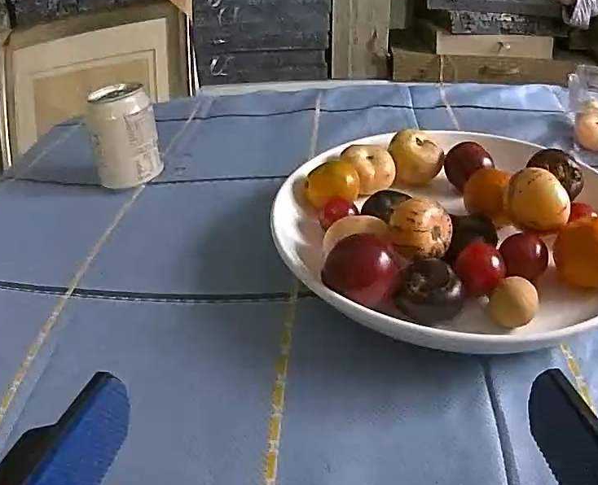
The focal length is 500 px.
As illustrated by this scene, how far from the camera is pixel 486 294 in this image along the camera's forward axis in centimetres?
26.7

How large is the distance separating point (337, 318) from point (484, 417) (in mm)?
104

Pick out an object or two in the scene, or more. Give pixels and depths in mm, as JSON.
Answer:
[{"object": "dark red plum", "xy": [361, 271], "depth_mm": 249}, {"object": "white drink can", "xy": [122, 146], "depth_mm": 423}, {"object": "white plate", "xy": [561, 312], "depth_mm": 260}]

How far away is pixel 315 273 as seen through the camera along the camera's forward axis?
11.18 inches

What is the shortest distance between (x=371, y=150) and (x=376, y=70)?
3.556 ft

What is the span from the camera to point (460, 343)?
0.218 metres

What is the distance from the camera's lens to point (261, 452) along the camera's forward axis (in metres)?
0.216

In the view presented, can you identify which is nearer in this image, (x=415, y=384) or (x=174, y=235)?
(x=415, y=384)

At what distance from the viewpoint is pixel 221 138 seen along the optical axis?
1.753 feet

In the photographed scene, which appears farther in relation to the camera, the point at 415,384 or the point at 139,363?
the point at 139,363

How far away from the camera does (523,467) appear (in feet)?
0.632

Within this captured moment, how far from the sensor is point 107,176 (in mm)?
439

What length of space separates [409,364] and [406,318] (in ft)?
0.081

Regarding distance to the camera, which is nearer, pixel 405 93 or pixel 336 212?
pixel 336 212

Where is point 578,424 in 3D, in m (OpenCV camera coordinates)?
(0.055, 0.037, 0.084)

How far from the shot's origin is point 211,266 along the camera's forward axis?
1.114 feet

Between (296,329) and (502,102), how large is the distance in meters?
0.439

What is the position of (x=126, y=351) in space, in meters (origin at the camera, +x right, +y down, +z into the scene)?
(-0.101, 0.064, 0.276)
